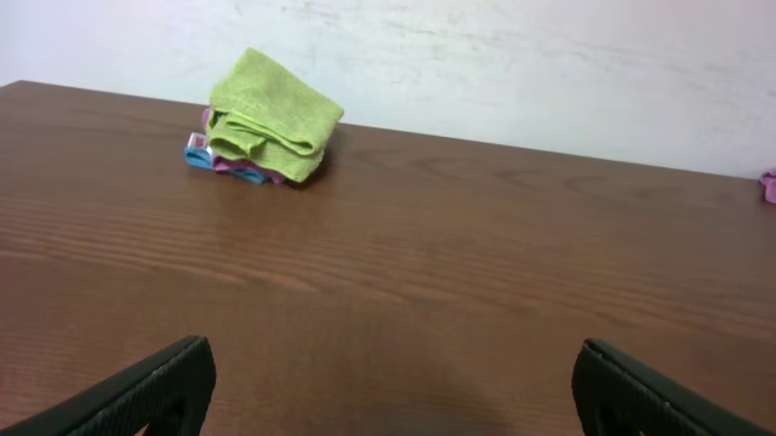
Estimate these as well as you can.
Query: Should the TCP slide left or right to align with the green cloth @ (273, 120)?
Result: left
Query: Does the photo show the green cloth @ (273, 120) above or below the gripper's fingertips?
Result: above
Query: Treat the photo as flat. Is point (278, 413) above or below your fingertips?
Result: below
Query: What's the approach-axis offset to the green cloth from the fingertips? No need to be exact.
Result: approximately 338 mm
